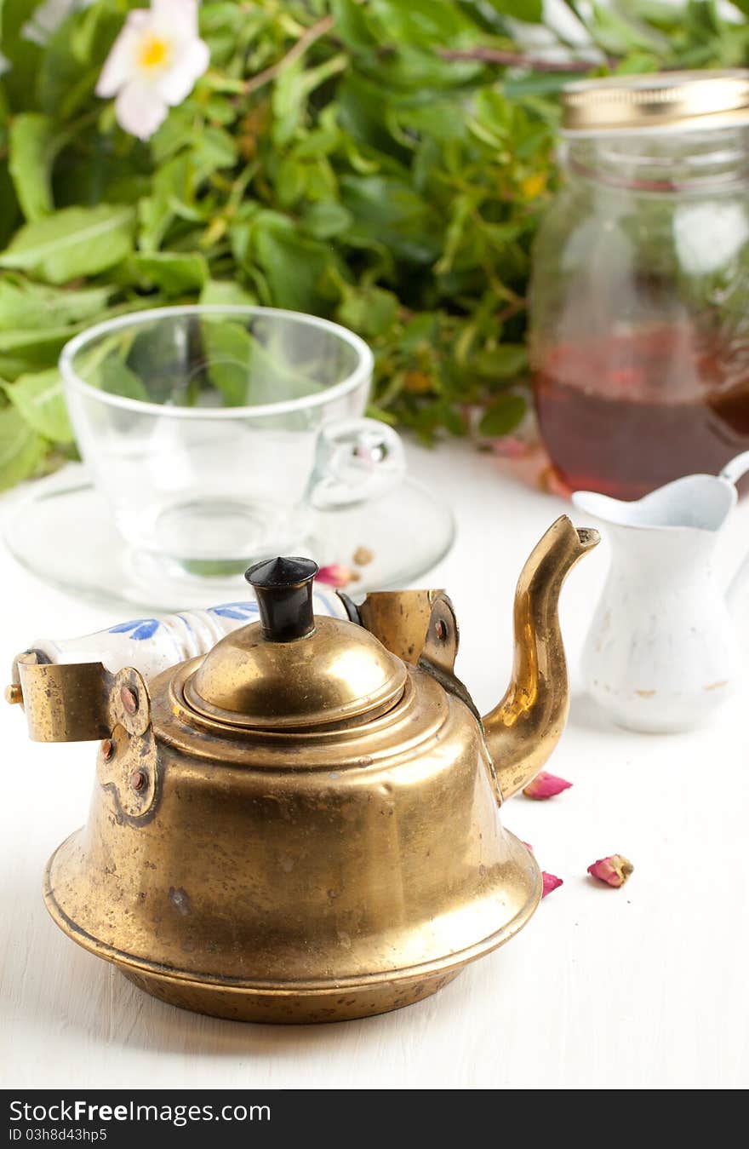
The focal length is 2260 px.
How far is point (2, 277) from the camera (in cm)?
95.5
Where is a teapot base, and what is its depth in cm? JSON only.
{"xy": [299, 993], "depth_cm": 52.0}
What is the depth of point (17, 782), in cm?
66.8
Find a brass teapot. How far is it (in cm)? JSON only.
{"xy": [308, 802], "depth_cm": 52.4}
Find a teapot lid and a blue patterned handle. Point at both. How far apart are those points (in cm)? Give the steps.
Teapot lid: pixel (294, 663), depth ~ 53.4 cm
Blue patterned handle: pixel (167, 635), depth ~ 64.1 cm
Gap in the image plane ~ 4.0 cm
Depth gap = 64.1 - 53.4 = 10.7 cm
Distance = sqrt(gap in the image plane**2 + depth gap**2) = sqrt(4.0**2 + 10.7**2) = 11.4 cm
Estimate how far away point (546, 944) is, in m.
0.587
